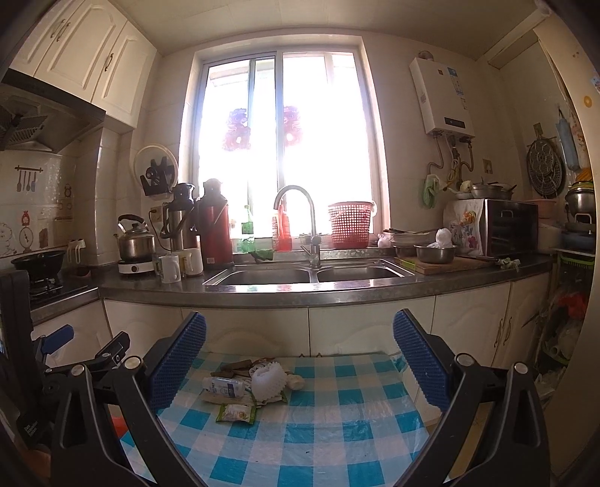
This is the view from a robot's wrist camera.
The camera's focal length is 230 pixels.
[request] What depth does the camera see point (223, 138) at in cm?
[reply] Around 124.8 centimetres
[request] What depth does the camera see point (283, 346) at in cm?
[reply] Around 65.5 centimetres
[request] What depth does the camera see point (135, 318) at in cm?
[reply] Around 66.1 centimetres
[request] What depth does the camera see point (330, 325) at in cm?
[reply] Around 64.6 centimetres
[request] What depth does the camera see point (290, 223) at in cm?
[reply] Around 123.8 centimetres
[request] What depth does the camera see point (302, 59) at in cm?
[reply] Around 119.3 centimetres
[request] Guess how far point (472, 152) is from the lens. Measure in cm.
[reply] Around 105.8 centimetres
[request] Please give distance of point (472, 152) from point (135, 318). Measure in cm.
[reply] Around 192.4 centimetres
